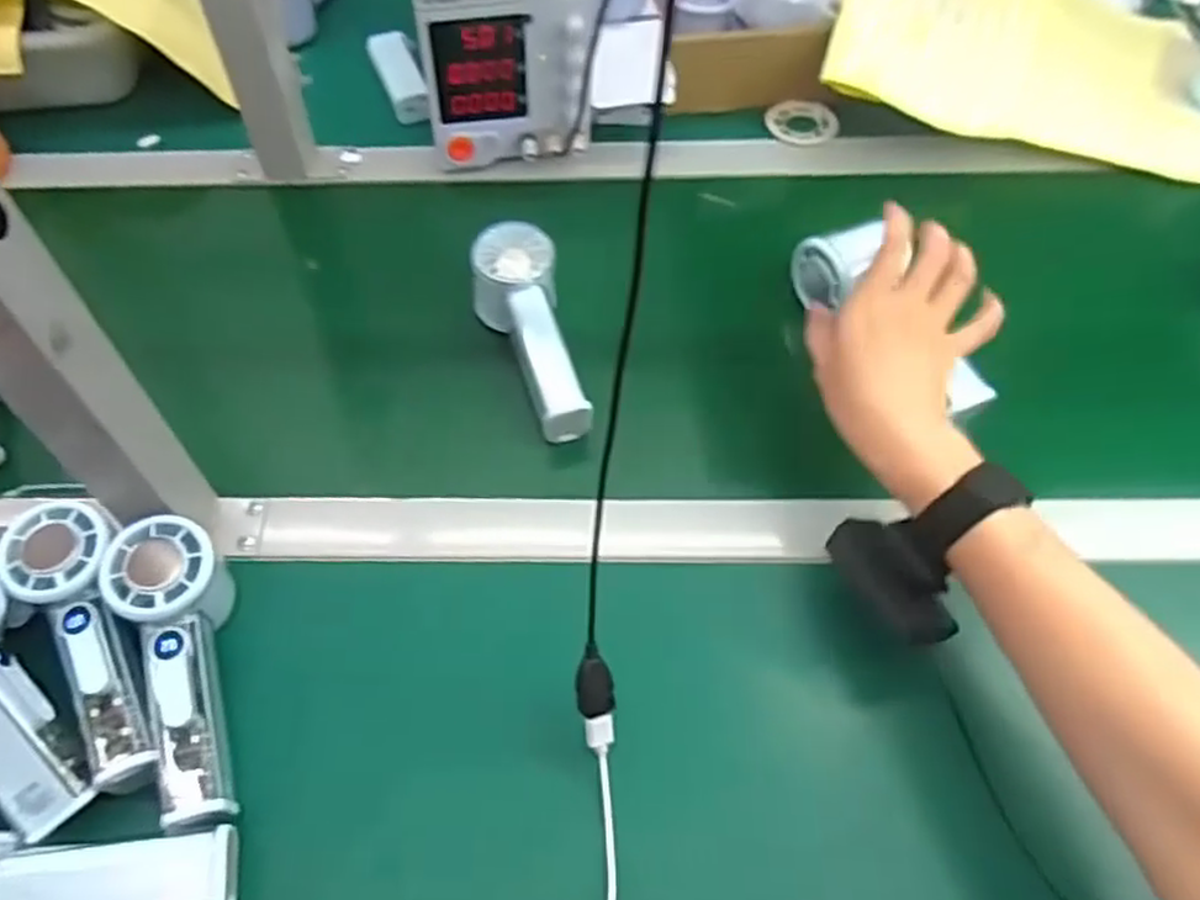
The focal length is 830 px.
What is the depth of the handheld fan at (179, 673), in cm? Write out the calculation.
Edges: (149, 516), (230, 821)
Actual span: about 15.9 cm
Span in pixels = sqrt((230 - 149)^2 + (821 - 516)^2) = 316 px
Distance from the camera = focal length * actual span / span in pixels = 830 * 15.9 / 316 = 41.8 cm
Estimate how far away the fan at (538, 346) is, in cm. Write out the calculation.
Edges: (501, 222), (553, 444)
Actual span: about 15.4 cm
Span in pixels = sqrt((553 - 501)^2 + (444 - 222)^2) = 228 px
Distance from the camera = focal length * actual span / span in pixels = 830 * 15.4 / 228 = 56.1 cm
